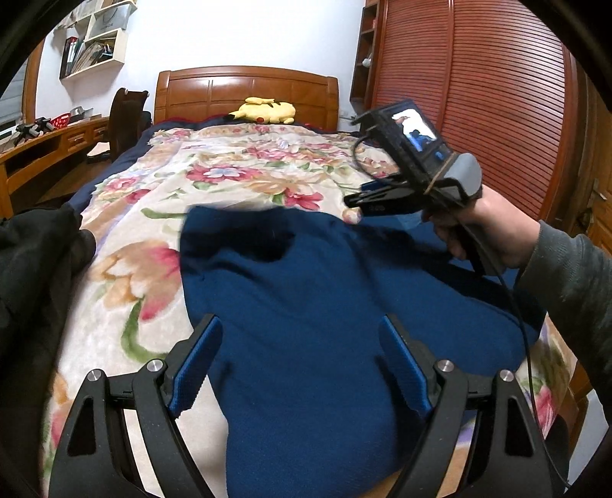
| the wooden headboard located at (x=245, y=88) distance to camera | 4.5 feet |
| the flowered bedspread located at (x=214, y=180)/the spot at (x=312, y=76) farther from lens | the spot at (x=312, y=76) |
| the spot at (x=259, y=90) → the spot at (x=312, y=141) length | 2.3 feet |
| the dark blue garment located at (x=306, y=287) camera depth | 0.8 feet |
